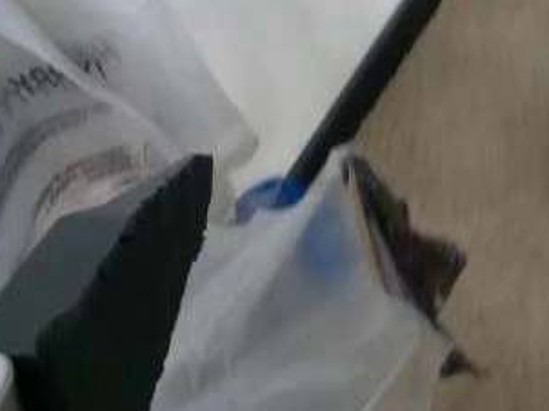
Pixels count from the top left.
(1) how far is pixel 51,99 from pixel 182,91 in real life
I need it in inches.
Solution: About 3.4 inches apart.
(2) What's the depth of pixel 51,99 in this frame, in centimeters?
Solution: 41.0 centimeters from the camera.
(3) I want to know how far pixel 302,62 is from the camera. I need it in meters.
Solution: Roughly 0.616 meters.
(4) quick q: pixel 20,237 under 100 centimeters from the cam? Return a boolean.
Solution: true
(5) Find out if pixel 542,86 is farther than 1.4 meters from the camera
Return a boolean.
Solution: false
